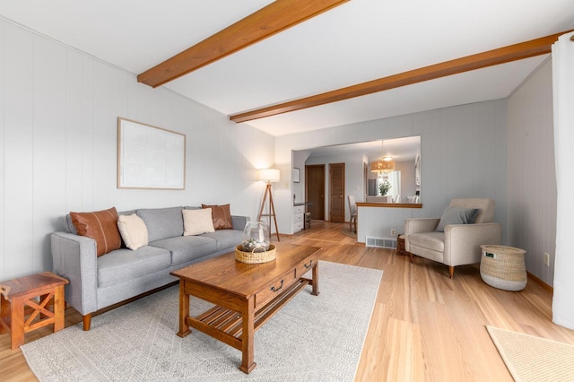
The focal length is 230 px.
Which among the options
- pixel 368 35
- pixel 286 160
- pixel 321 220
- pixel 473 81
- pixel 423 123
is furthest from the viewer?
pixel 321 220

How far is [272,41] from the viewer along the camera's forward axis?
6.98 feet

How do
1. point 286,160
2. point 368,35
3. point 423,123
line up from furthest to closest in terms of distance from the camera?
point 286,160 → point 423,123 → point 368,35

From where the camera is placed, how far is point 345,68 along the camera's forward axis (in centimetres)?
257

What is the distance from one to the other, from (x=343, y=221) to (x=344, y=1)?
681cm

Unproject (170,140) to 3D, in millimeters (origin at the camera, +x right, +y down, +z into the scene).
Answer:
(-1615, -705, 3178)

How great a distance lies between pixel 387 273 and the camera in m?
2.86

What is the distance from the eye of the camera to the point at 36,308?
1.59 meters

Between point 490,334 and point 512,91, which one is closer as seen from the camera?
point 490,334

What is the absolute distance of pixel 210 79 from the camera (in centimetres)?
285

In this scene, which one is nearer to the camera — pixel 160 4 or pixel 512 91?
pixel 160 4

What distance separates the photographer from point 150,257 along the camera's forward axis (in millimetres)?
2039

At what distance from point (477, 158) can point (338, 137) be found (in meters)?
2.28

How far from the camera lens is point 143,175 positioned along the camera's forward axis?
2.87 metres

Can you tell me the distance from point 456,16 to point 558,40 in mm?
855

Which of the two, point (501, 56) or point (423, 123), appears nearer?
point (501, 56)

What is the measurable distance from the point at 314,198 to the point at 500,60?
627cm

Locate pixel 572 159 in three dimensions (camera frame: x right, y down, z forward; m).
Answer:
(2.17, -0.24, 1.74)

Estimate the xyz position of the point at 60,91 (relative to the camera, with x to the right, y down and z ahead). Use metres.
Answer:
(-2.17, -0.95, 2.19)

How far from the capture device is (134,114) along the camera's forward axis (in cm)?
278

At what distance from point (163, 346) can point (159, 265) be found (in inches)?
31.3

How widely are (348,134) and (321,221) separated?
4.08m

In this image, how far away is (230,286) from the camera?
1.35m
